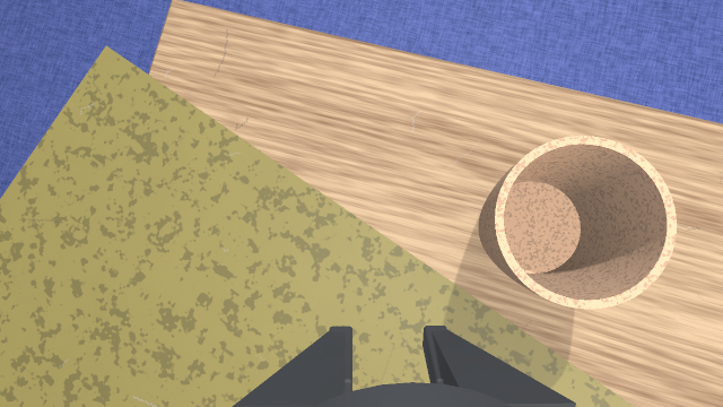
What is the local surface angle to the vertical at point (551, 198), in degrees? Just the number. 90
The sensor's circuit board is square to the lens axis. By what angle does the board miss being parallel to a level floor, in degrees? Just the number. 8
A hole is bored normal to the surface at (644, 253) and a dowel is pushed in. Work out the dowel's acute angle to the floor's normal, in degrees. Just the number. 88
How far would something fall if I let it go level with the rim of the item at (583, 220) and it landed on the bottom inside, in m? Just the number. 0.051
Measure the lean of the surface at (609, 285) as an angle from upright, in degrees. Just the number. 2
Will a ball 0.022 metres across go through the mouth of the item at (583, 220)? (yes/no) yes
